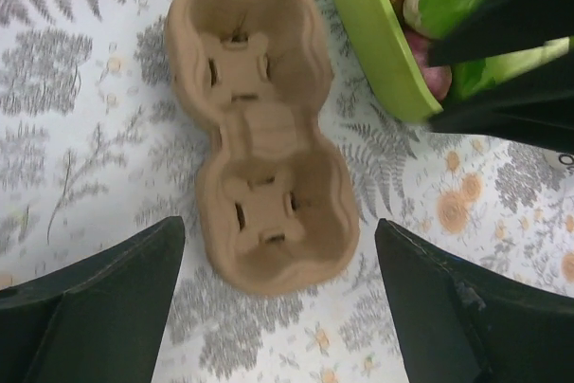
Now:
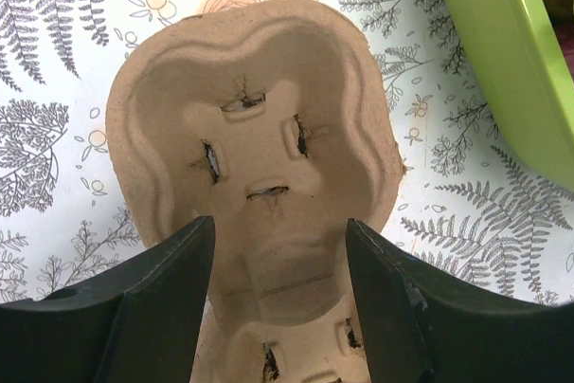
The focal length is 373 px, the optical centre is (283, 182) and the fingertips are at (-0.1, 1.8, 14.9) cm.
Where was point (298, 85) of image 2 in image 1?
[268, 37]
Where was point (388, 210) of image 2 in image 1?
[324, 97]
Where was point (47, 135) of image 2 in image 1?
[74, 58]
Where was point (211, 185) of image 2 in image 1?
[211, 87]
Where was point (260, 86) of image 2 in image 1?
[248, 28]
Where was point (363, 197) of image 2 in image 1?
[309, 92]
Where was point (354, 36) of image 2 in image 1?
out of view
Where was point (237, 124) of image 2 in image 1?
[230, 52]
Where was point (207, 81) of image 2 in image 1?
[223, 13]
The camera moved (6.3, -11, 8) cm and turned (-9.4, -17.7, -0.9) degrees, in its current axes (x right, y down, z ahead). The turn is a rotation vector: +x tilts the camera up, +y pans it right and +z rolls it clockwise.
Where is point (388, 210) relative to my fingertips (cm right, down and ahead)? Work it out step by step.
Match in image 1: (324, 97)
Lens distortion: small
With the camera's turn undone = (324, 97) rotated by (9.4, 17.7, 0.9) degrees = (457, 19)
Parallax in y = 19 - 210 = -191 px
Pixels from centre = 19 - 182 = -163 px
Depth = (focal length * move down - pixels from centre * move ahead) / parallax = (373 * (-11) - (-163) * 8) / (-191) = (-4103 - (-1304)) / (-191) = -2799 / (-191) = 14.7 cm
Right of the camera = (x - centre x) * depth / focal length = (388 - 283) * 14.7 / 373 = 4.1 cm
Down from the camera = (y - centre y) * depth / focal length = (210 - 182) * 14.7 / 373 = 1.1 cm
Offset = (right, down, depth) - fingertips = (4.1, 1.1, 14.7) - (-0.1, 1.8, 14.9) = (4.2, -0.7, -0.2) cm
If I closed now, would that point be between the fingertips? maybe
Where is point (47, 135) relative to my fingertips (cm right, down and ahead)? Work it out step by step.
Match in image 1: (74, 58)
Lens distortion: small
With the camera's turn undone = (74, 58) rotated by (9.4, 17.7, 0.9) degrees = (201, 2)
Parallax in x = 201 - 47 = 154 px
Pixels from centre = 201 - 283 = -82 px
Depth = (focal length * move right - pixels from centre * move ahead) / parallax = (373 * 6.3 - (-82) * 8) / 154 = (2349.9 - (-656)) / 154 = 3005.9 / 154 = 19.5 cm
Right of the camera: about -12.5 cm
Down from the camera: about -2.5 cm
Offset = (right, down, depth) - fingertips = (-12.5, -2.5, 19.5) - (-0.1, 1.8, 14.9) = (-12.4, -4.3, 4.6) cm
If I closed now, would that point be between the fingertips? no
